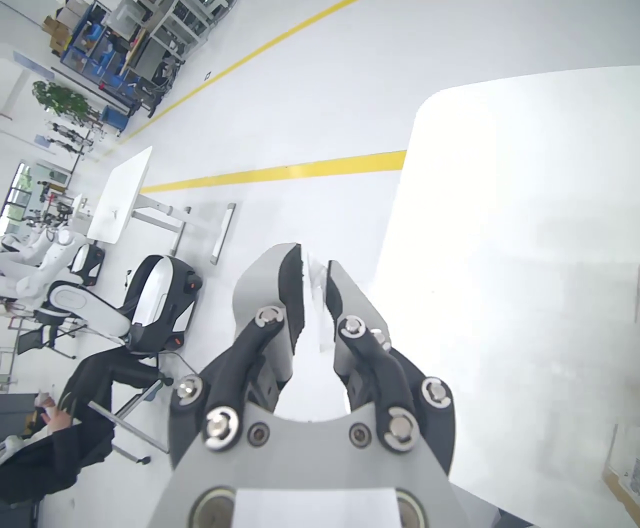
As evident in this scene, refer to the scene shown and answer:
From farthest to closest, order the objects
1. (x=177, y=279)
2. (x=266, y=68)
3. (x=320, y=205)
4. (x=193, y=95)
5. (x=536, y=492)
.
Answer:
(x=193, y=95)
(x=266, y=68)
(x=177, y=279)
(x=320, y=205)
(x=536, y=492)

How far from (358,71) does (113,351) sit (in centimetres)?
235.2

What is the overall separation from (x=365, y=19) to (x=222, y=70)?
1.868m

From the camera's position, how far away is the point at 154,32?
313.5 centimetres

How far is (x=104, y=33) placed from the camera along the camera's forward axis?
3278 millimetres

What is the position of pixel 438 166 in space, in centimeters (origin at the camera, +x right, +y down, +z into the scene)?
(21.1, -16.6, 39.1)

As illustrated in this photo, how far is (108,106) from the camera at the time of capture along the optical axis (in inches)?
170.71

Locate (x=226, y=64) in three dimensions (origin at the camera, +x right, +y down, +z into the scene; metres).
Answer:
(-0.970, -2.292, 2.591)

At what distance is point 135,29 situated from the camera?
324.2cm

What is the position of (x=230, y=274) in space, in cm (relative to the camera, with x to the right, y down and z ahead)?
(-54.0, 5.4, 159.6)

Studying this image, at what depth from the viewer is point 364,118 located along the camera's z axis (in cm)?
129.4

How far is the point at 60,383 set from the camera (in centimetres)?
330.6

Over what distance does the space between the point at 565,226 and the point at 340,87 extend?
1609mm

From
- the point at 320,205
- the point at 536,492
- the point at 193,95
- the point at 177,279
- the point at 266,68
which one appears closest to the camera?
the point at 536,492

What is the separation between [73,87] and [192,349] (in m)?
5.815

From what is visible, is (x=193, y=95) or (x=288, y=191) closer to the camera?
(x=288, y=191)

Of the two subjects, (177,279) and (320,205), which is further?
(177,279)

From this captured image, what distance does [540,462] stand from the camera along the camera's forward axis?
23.6 cm

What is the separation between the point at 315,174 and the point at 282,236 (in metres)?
0.411

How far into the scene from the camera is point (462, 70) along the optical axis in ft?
3.393

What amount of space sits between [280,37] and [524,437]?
9.691ft

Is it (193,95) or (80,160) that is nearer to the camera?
(193,95)

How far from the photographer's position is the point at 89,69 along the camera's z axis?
3.627 metres
